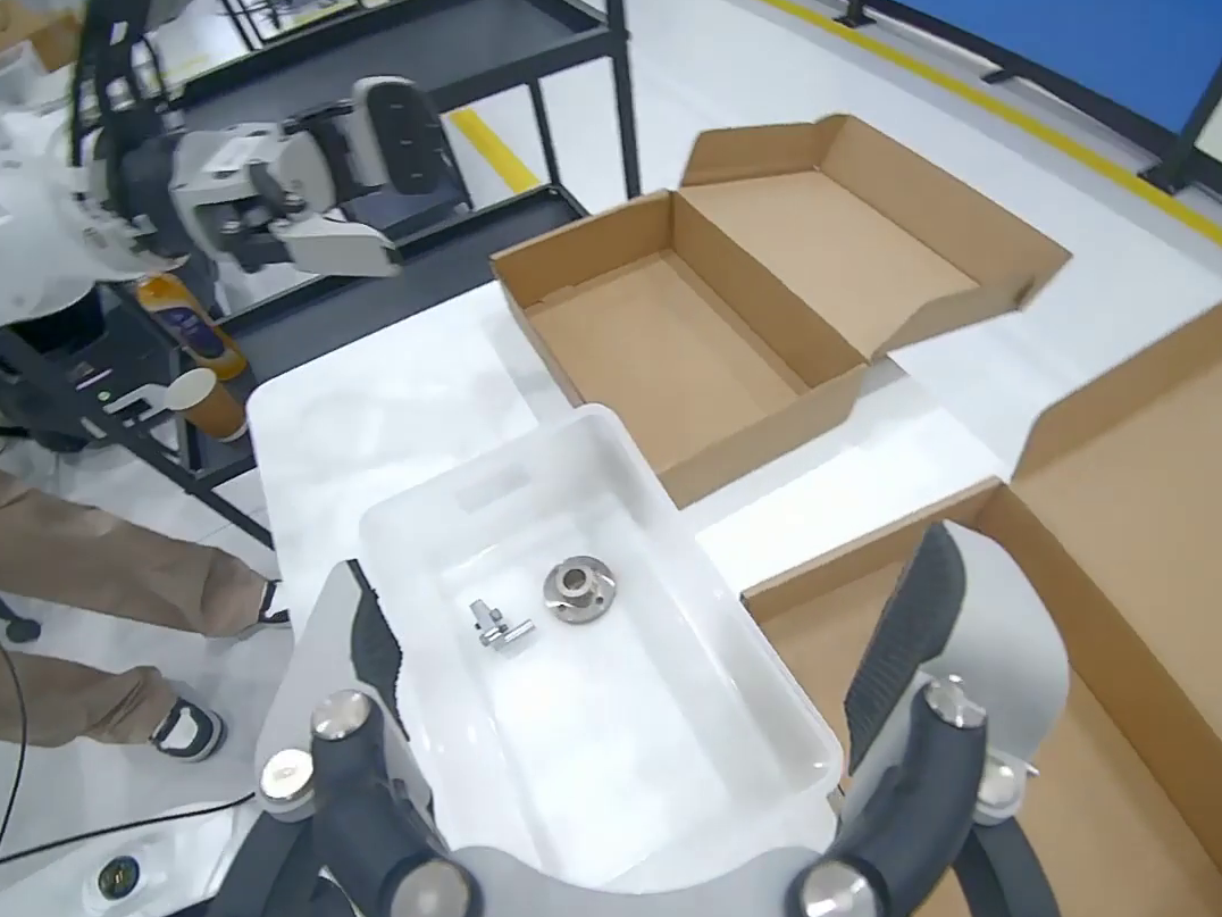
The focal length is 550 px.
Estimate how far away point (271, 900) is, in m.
0.069
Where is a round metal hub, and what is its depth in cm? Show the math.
Pixel: (578, 586)
Opposite edges: (555, 614), (605, 564)
Size in the image = sqrt((605 - 555)^2 + (614 - 564)^2) = 71 px
True size ≈ 5.4 cm
Distance from the camera = focal length * true size / size in the image = 550 * 5.4 / 71 = 41.8 cm
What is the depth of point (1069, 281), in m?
1.394
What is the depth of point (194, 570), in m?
0.984
